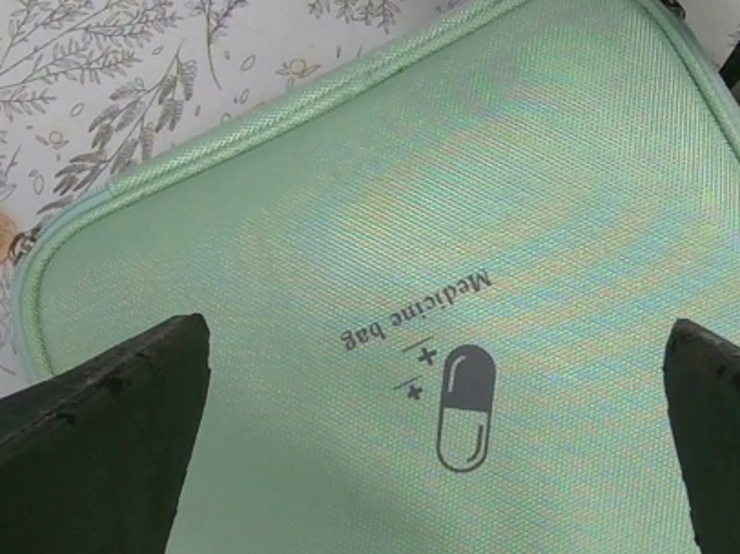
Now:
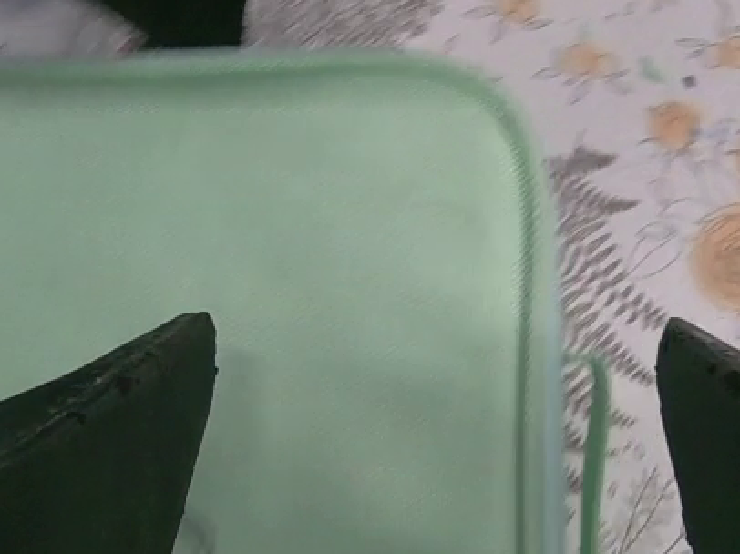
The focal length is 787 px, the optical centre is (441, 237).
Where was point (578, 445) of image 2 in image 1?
hidden
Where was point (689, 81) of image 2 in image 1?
out of view
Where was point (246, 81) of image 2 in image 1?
moved
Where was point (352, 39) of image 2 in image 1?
hidden
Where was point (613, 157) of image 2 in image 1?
out of view
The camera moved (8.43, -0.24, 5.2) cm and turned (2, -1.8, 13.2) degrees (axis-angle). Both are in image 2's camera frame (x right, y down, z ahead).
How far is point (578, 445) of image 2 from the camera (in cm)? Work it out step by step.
Match in image 1: hidden, so can't triangulate
Estimated depth ≈ 28.6 cm
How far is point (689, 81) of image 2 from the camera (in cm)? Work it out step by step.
Match in image 1: out of view, so can't triangulate
Estimated depth ≈ 30.0 cm
